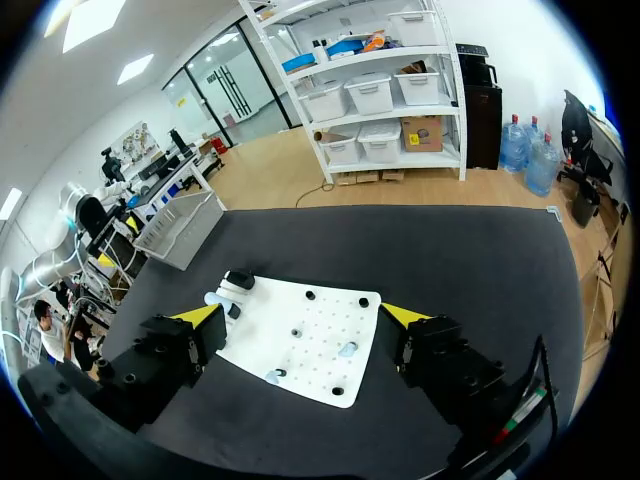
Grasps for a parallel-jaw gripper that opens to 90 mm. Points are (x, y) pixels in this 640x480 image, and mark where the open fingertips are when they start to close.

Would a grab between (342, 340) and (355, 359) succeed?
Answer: Yes

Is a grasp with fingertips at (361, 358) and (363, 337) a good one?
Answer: No

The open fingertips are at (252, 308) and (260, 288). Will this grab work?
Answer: No

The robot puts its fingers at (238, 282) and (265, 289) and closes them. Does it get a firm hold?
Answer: No

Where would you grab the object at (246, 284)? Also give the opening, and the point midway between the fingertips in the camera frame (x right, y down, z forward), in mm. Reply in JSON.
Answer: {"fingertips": [[242, 302], [259, 269]], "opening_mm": 69, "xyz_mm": [-100, 93, 356]}

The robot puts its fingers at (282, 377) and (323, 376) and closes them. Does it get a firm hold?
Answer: No

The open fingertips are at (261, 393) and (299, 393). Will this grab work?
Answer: No

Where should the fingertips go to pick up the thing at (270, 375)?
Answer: [[261, 378], [298, 376]]

